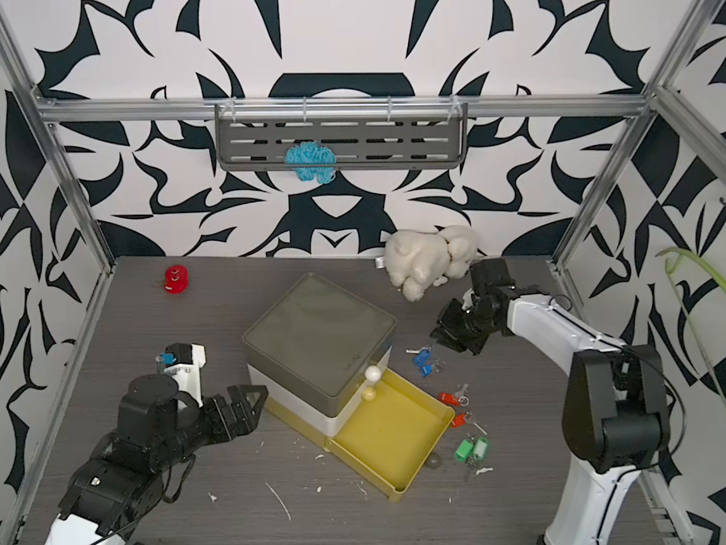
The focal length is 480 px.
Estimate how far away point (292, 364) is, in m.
0.782
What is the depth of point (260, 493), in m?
0.862
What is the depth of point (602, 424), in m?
0.530
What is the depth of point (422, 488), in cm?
87.1
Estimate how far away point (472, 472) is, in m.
0.889
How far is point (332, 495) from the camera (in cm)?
86.1
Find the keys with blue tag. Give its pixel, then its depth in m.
(421, 356), 1.049 m
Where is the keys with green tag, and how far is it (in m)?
(465, 447), 0.914 m
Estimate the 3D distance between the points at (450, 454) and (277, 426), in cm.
33.4
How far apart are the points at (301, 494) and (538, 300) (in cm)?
51.8
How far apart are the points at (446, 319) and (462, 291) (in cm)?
31.0
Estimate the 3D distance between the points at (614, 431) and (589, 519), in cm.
14.3
